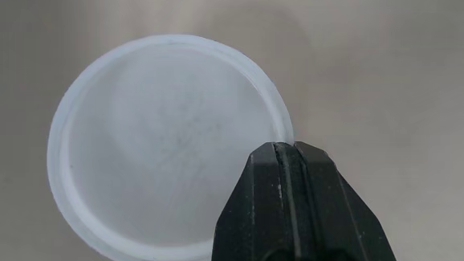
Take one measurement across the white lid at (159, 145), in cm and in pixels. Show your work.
Physical size ≈ 7.4 cm
Edges: (91, 245), (227, 47)
Size in pixels = √((227 - 91)² + (245 - 47)²) = 240 px
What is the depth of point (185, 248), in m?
0.096
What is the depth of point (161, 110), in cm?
10.8
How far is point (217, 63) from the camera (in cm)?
10.6
